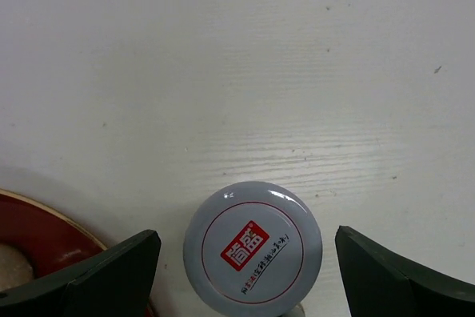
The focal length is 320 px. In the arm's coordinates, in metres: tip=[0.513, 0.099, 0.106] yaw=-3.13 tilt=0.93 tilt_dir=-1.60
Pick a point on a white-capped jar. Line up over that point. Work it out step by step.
White-capped jar: at (253, 243)
Spot straight below the gripper: (246, 235)
Error right in the image: about 0.003 m
Error up in the image: about -0.002 m
Image right, in the arm's axes = (cos(yaw), sin(yaw)) = (cos(-3.13), sin(-3.13)) = (-1.000, -0.012)
Image up, in the arm's axes = (-sin(yaw), cos(yaw)) = (0.012, -1.000)
Move = error right * image right + error up * image up = 0.003 * (-1.000, -0.012) + (-0.002) * (0.012, -1.000) = (-0.003, 0.002) m
New position = tip + move = (0.513, 0.099) + (-0.003, 0.002) = (0.510, 0.101) m
Length of the move = sqrt((-0.003)^2 + 0.002^2) = 0.004 m
Lined up already (within 0.02 m)? 0.004 < 0.02, so yes
